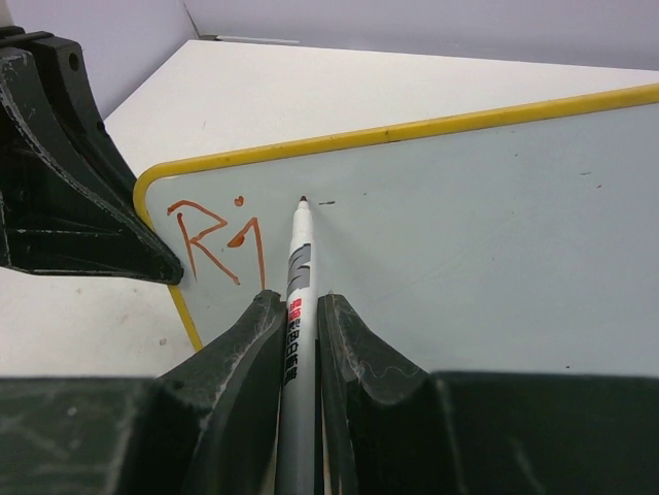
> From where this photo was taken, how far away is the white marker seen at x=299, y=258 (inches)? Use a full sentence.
The depth of the white marker seen at x=299, y=258 is 6.2 inches.
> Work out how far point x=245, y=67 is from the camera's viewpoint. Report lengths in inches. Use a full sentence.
Point x=245, y=67 is at a depth of 26.7 inches.
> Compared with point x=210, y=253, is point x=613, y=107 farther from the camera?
Nope
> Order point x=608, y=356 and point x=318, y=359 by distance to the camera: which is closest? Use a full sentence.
For point x=608, y=356 versus point x=318, y=359, closer to the camera is point x=318, y=359.
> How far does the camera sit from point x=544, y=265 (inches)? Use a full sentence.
The camera sees point x=544, y=265 at a depth of 7.9 inches.
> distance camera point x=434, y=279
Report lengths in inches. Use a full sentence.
The camera is separated from point x=434, y=279 by 8.4 inches.
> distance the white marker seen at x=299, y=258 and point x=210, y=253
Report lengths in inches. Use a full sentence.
Going straight from the white marker seen at x=299, y=258 to point x=210, y=253 covers 3.3 inches.
